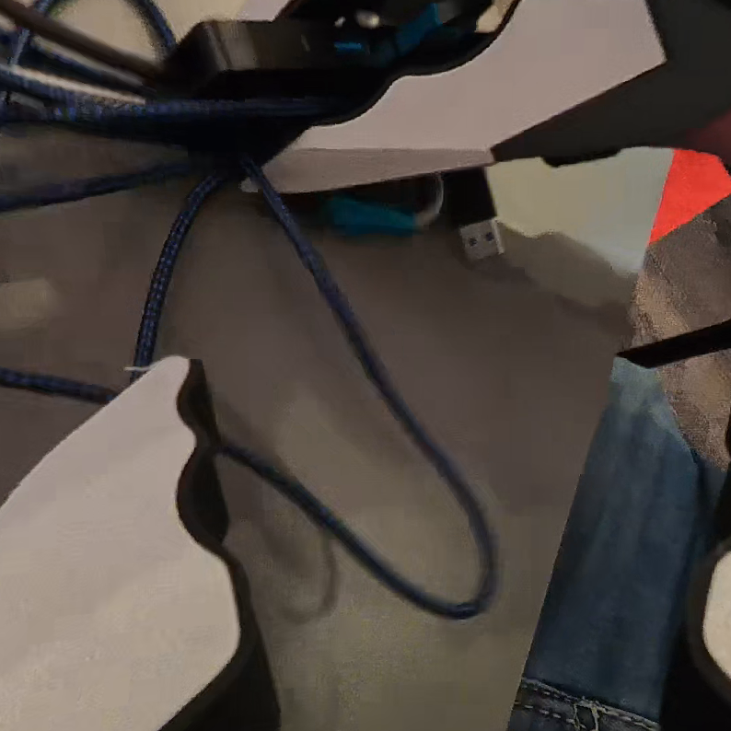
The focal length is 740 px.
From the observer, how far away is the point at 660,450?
0.372 m

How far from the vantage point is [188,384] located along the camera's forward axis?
118mm

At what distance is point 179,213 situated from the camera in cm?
18.4

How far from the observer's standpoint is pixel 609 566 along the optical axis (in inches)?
12.16

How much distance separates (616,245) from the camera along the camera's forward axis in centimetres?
31.5

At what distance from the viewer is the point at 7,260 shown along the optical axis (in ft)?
0.543

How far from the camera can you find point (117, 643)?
0.247 ft

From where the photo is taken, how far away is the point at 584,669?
10.87 inches

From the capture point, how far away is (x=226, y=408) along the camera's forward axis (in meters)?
0.185
